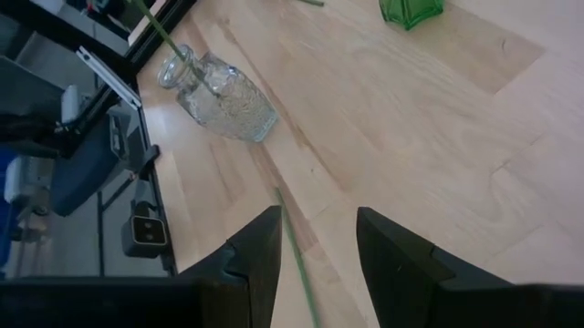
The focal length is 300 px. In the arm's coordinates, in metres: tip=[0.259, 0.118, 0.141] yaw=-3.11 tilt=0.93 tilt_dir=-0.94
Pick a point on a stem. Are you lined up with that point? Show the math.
Stem: pixel (199, 74)
Where the gripper would land if lowered straight down: (427, 246)
Offset right in the image ≈ -0.150 m
Offset up in the image ≈ 0.157 m
Image right, in the arm's axes = (cos(yaw), sin(yaw)) = (cos(-3.11), sin(-3.11)) = (-1.000, -0.032)
Image up, in the arm's axes = (-sin(yaw), cos(yaw)) = (0.032, -1.000)
Move = offset right * image right + offset up * image up = -0.150 * (-1.000, -0.032) + 0.157 * (0.032, -1.000) = (0.155, -0.152) m
New position = tip + move = (0.259, 0.118) + (0.155, -0.152) = (0.414, -0.034) m
Distance to move = sqrt(0.155^2 + (-0.152)^2) = 0.217 m
Lined up (within 0.02 m)? 0.217 >= 0.02, so no
